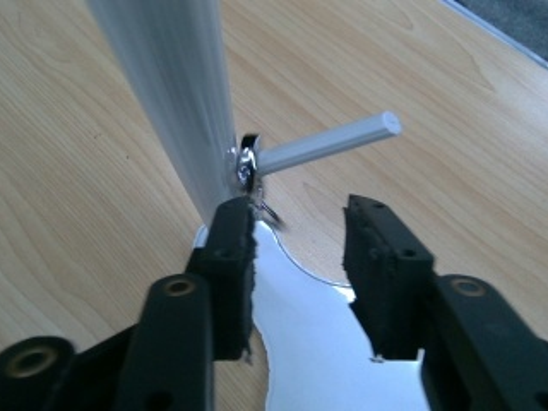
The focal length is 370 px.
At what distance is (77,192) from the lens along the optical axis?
267 millimetres

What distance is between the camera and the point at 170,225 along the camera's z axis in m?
0.26

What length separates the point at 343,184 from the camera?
272mm

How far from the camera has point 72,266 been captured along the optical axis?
0.25m

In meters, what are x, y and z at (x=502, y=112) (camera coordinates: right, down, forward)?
(0.178, -0.073, 0.292)

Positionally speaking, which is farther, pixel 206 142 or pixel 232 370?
pixel 232 370

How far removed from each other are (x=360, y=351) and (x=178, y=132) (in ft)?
0.61

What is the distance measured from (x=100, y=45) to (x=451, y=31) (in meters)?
0.30

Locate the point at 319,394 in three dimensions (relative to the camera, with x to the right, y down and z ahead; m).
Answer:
(0.026, 0.110, 0.216)

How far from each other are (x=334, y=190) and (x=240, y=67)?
5.06 inches

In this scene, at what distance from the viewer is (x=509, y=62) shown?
306mm

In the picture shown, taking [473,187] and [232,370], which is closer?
[232,370]

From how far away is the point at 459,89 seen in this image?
0.30m

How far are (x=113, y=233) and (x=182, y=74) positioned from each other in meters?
0.21

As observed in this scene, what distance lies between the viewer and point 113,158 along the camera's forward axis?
10.88 inches

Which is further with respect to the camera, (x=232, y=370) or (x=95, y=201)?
(x=95, y=201)

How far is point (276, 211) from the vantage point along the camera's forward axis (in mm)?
265
